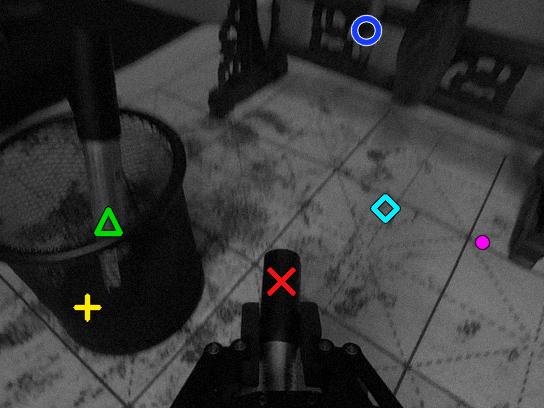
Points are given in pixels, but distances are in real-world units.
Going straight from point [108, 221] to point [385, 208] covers 17.7 cm.
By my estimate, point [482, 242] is 24.6 cm from the camera.
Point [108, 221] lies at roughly 17.9 cm from the camera.
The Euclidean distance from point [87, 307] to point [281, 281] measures 8.2 cm.
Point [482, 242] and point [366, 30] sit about 15.5 cm from each other.
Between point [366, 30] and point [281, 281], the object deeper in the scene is point [366, 30].
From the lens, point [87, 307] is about 15.6 cm away.
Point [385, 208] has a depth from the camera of 26.2 cm.
